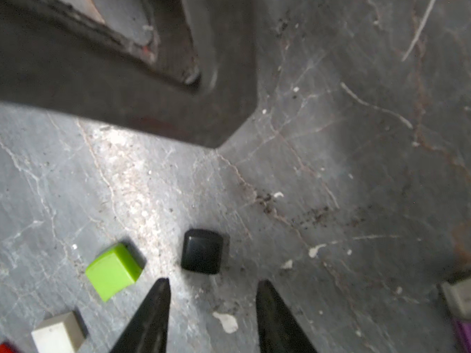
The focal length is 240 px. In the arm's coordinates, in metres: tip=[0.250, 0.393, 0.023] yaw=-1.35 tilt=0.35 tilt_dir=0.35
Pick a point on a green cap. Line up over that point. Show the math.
Green cap: pixel (113, 271)
Where the gripper would land: (219, 272)
Error right in the picture: about -0.045 m
Error up in the picture: about 0.003 m
Picture right, in the arm's axes = (cos(yaw), sin(yaw)) = (cos(-1.35), sin(-1.35)) = (0.219, -0.976)
Picture up, in the arm's axes = (-sin(yaw), cos(yaw)) = (0.976, 0.219)
Move = error right * picture right + error up * picture up = -0.045 * (0.219, -0.976) + 0.003 * (0.976, 0.219) = (-0.007, 0.045) m
Target = tip + move = (0.250, 0.393) + (-0.007, 0.045) = (0.243, 0.438) m
Length of the move = sqrt((-0.007)^2 + 0.045^2) = 0.046 m
Lined up before moving (within 0.02 m)? 0.046 >= 0.02, so no
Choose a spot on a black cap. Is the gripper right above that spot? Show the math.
Black cap: pixel (203, 251)
Where the gripper would land: (219, 272)
Error right in the picture: about -0.007 m
Error up in the picture: about 0.012 m
Picture right, in the arm's axes = (cos(yaw), sin(yaw)) = (cos(-1.35), sin(-1.35)) = (0.219, -0.976)
Picture up, in the arm's axes = (-sin(yaw), cos(yaw)) = (0.976, 0.219)
Move = error right * picture right + error up * picture up = -0.007 * (0.219, -0.976) + 0.012 * (0.976, 0.219) = (0.010, 0.009) m
Target = tip + move = (0.250, 0.393) + (0.010, 0.009) = (0.260, 0.402) m
Length of the move = sqrt(0.010^2 + 0.009^2) = 0.013 m
Lined up (within 0.02 m)? 0.013 < 0.02, so yes
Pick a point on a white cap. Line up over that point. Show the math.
White cap: pixel (58, 337)
Where the gripper would land: (219, 272)
Error right in the picture: about -0.074 m
Error up in the picture: about -0.030 m
Picture right, in the arm's axes = (cos(yaw), sin(yaw)) = (cos(-1.35), sin(-1.35)) = (0.219, -0.976)
Picture up, in the arm's axes = (-sin(yaw), cos(yaw)) = (0.976, 0.219)
Move = error right * picture right + error up * picture up = -0.074 * (0.219, -0.976) + (-0.030) * (0.976, 0.219) = (-0.045, 0.066) m
Target = tip + move = (0.250, 0.393) + (-0.045, 0.066) = (0.205, 0.459) m
Length of the move = sqrt((-0.045)^2 + 0.066^2) = 0.080 m
Lined up before moving (within 0.02 m)? 0.080 >= 0.02, so no
